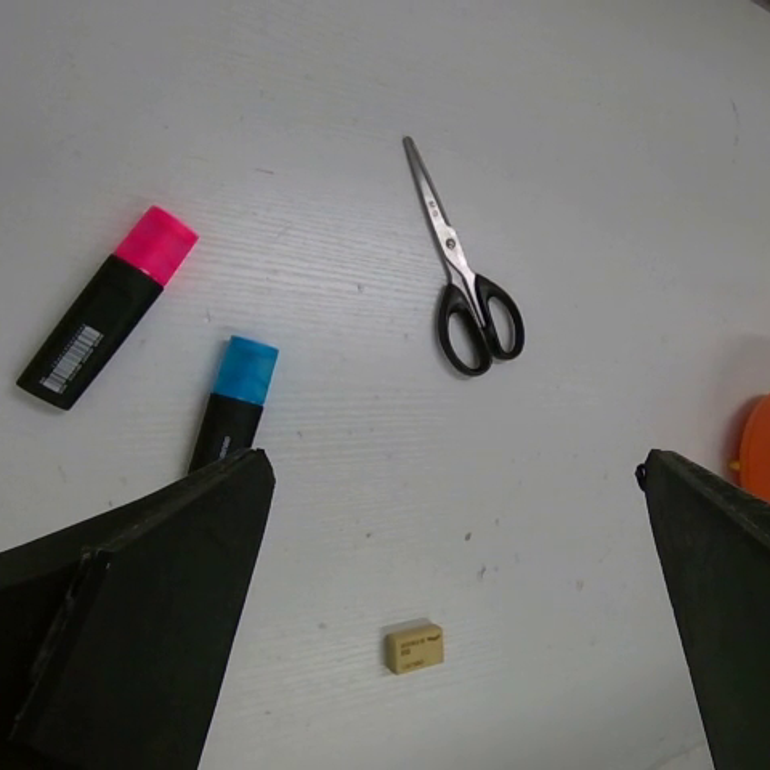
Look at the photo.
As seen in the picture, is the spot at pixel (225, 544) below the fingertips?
yes
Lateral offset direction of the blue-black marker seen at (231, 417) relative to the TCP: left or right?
left
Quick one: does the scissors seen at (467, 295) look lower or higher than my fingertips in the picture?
higher
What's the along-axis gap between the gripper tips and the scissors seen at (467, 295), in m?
roughly 0.227 m
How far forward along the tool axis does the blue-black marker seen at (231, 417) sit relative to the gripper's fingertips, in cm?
roughly 10.9 cm
